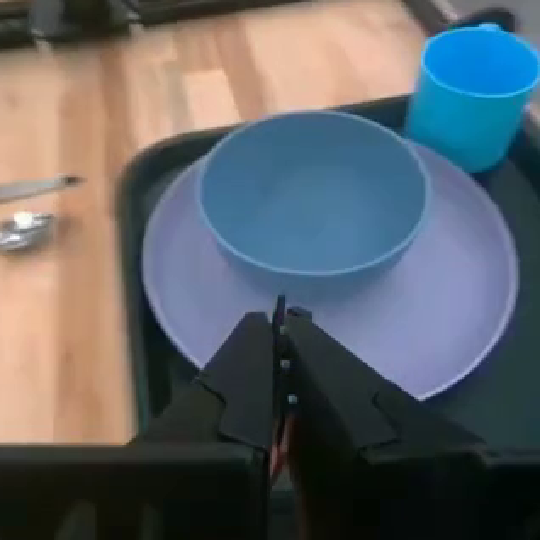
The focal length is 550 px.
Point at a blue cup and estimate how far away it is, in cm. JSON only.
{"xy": [479, 78], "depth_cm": 45.4}
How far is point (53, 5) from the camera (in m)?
0.64
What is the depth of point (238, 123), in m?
0.53
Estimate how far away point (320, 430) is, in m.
0.07
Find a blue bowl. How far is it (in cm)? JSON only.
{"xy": [313, 180], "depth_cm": 42.5}
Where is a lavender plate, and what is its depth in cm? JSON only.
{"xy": [423, 321], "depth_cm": 36.8}
